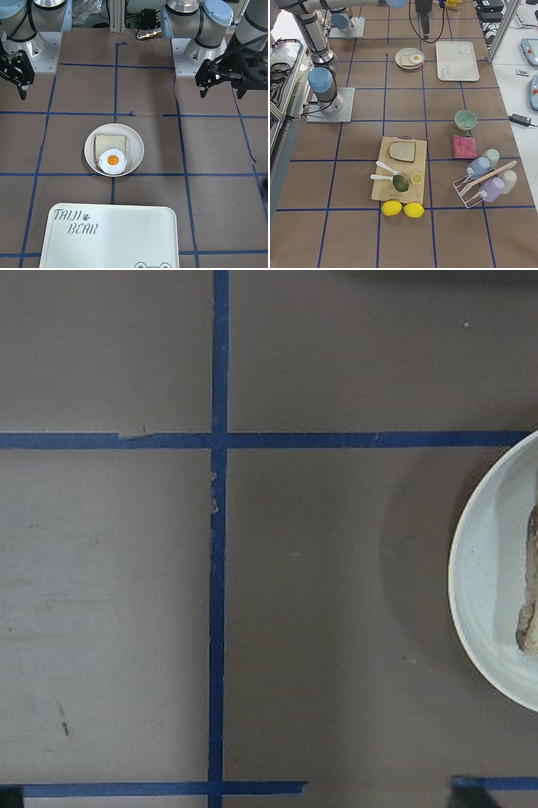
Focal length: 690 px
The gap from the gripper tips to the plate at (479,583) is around 34.9 cm.
